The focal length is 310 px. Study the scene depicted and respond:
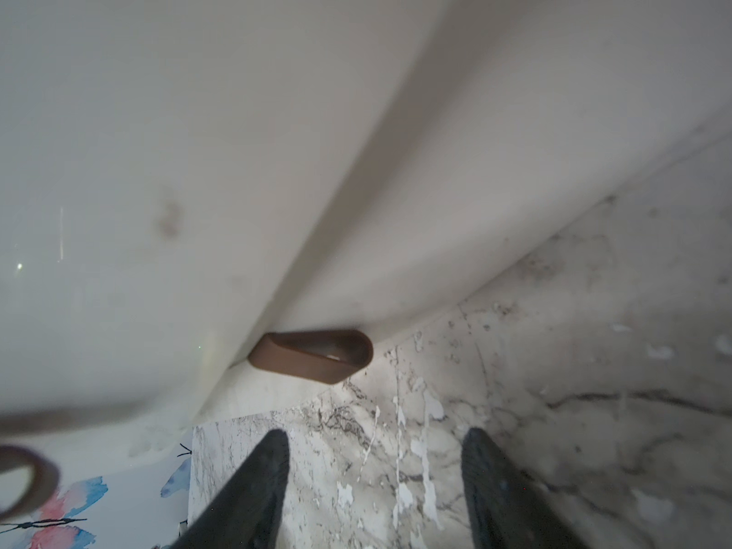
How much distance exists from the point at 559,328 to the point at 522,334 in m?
0.010

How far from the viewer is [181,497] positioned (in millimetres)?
553

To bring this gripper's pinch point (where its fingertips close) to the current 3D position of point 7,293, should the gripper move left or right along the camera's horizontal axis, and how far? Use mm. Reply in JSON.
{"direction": "left", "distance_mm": 44}

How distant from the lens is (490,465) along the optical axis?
0.253 feet

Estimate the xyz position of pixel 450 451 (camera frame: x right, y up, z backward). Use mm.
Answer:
(30, -59, -110)

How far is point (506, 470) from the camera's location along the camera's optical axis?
0.247 feet

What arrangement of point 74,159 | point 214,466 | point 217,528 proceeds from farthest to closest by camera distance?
point 214,466 → point 217,528 → point 74,159

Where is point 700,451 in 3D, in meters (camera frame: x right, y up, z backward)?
(0.068, -0.033, -0.062)

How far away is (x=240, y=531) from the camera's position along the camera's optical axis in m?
0.064

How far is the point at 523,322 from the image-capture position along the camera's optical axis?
0.092 m

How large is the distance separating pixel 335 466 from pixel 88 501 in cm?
57.4

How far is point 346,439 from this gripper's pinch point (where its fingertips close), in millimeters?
74

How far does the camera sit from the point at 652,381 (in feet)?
0.225

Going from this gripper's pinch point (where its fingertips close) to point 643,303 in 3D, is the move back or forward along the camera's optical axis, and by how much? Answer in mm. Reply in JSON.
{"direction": "back", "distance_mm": 25}

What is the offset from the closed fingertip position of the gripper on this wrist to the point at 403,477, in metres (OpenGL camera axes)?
(0.015, -0.028, -0.032)

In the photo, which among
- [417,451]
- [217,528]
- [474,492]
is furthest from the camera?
[417,451]

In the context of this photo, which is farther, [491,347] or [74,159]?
[491,347]

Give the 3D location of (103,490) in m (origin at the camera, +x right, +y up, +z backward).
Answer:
(-0.421, -0.323, -0.494)

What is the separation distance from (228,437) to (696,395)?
0.382m

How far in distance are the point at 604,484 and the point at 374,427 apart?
0.294 ft

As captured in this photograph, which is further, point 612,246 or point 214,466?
point 214,466

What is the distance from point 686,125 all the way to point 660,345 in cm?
4.4

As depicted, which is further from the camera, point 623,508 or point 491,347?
point 491,347

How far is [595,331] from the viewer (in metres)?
0.078

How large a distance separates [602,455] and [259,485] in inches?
3.29

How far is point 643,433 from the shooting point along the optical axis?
0.228 feet

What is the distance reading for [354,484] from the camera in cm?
15.3
